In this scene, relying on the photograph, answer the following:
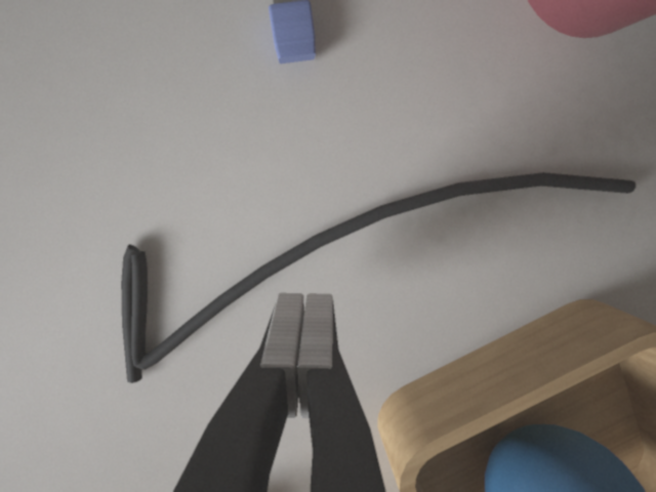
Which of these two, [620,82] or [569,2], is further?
[620,82]

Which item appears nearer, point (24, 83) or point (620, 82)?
point (24, 83)

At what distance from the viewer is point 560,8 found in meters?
0.14

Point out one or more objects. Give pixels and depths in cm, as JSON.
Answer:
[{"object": "USB stick", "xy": [292, 30], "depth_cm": 12.9}, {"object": "tray", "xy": [521, 384], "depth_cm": 14.8}]

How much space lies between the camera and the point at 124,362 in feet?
0.53

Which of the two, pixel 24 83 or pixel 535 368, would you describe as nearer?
pixel 24 83

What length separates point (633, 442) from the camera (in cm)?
20.2

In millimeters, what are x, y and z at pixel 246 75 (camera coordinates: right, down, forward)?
(-33, -69, 139)

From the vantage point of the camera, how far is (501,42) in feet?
0.48

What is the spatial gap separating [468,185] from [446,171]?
12 mm

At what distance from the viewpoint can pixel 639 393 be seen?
7.27 inches

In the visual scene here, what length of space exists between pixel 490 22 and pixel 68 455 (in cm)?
27.8

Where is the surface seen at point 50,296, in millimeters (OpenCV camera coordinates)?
(-121, 22, 150)

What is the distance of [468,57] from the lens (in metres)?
0.15

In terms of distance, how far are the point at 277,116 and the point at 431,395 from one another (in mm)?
147

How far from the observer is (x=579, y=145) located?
0.16m

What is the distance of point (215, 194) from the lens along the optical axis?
5.83 inches

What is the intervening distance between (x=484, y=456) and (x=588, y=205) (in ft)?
0.48
